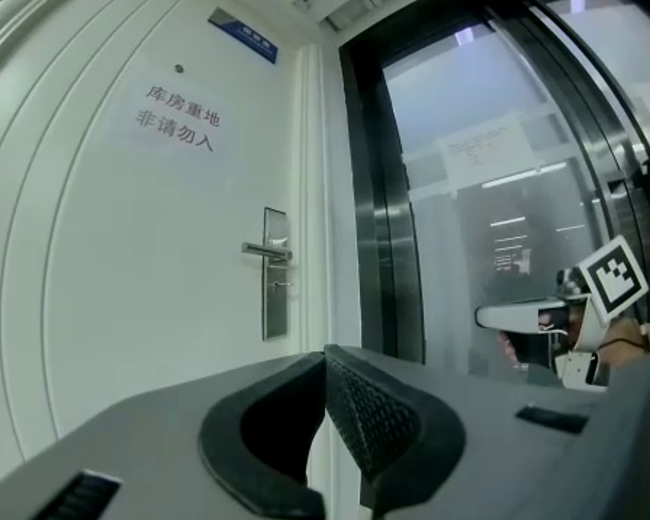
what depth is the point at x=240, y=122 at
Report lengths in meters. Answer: 0.514 m
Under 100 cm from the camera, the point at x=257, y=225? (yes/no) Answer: yes
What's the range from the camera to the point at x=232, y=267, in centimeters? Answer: 47.0 cm
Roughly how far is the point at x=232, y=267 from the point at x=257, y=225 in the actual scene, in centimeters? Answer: 12.8 cm
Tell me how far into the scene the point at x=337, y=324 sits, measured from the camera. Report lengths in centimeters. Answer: 66.3 cm
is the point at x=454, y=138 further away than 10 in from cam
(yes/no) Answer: yes
